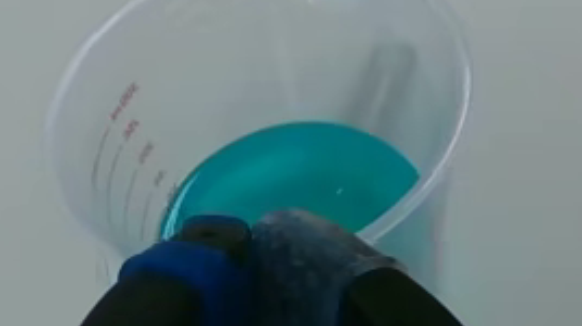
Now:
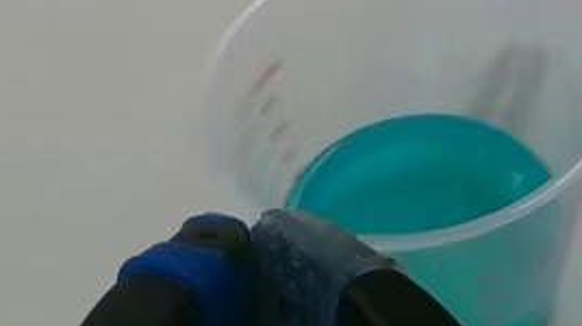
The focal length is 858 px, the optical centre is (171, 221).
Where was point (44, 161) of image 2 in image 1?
out of view
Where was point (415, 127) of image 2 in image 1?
[285, 137]
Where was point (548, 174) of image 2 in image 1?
[417, 176]
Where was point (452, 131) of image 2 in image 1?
[322, 140]
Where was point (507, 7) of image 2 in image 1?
[365, 11]
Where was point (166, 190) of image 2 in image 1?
[46, 215]
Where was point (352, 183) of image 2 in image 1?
[225, 200]
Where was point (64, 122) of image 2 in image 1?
out of view
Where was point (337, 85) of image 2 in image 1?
[201, 102]
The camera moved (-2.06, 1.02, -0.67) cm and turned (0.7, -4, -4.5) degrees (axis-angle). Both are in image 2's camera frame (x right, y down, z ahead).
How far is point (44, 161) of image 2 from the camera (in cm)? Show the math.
Match in image 1: out of view, so can't triangulate
Depth by eye ≈ 33.6 cm
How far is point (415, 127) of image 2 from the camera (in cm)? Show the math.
Match in image 1: (285, 137)
Lens distortion: small
With the camera's turn undone = (285, 137) rotated by (-0.7, 4, 4.5) degrees = (352, 158)
Parallax in x = 352 - 415 = -63 px
Pixels from centre = 352 - 171 = 181 px
Depth = (focal length * move right - pixels from centre * move ahead) / parallax = (858 * (-2.06) - 181 * (-0.67)) / (-63) = (-1767.48 - (-121.27)) / (-63) = -1646.21 / (-63) = 26.1 cm
